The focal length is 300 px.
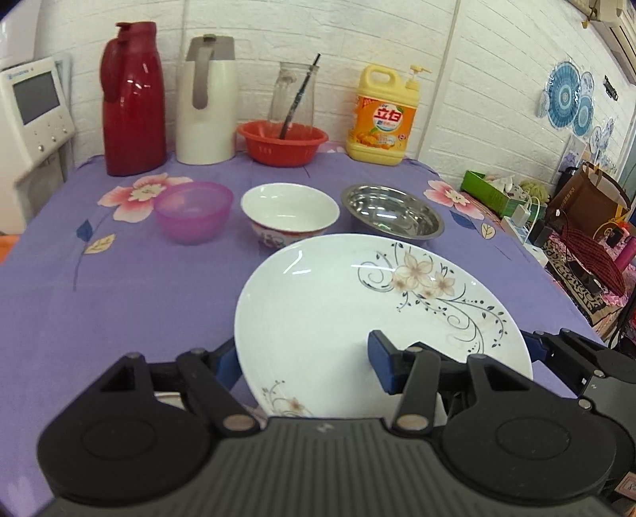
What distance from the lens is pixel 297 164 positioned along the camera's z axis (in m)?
0.557

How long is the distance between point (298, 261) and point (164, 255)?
7.70 inches

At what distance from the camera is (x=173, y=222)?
0.288 metres

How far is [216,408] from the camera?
0.063 m

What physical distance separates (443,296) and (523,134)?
3.453 ft

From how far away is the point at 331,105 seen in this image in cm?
65.7

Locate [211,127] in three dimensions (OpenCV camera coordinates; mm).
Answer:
(-216, -251, 474)

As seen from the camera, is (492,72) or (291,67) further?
(492,72)

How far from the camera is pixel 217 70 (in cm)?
41.3

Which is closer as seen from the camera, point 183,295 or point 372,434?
point 372,434

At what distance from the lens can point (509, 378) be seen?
0.075m

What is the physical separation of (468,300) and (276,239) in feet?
0.647

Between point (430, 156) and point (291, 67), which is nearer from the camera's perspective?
point (291, 67)

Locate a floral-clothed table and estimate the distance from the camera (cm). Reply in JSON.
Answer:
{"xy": [119, 286], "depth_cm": 24.7}

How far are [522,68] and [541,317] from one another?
893 mm

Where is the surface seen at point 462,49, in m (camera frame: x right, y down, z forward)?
(0.380, -0.611, 0.611)

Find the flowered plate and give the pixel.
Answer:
(338, 302)

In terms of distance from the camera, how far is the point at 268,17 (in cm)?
47.1

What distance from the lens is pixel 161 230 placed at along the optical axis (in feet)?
1.082
